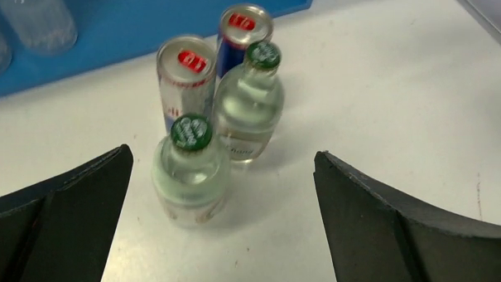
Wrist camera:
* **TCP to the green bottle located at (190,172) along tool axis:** 1.3 inches
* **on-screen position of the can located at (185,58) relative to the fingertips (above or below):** above
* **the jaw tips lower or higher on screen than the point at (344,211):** higher
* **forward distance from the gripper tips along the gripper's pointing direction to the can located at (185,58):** 5.2 inches
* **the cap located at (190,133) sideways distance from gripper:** 0.9 inches to the left
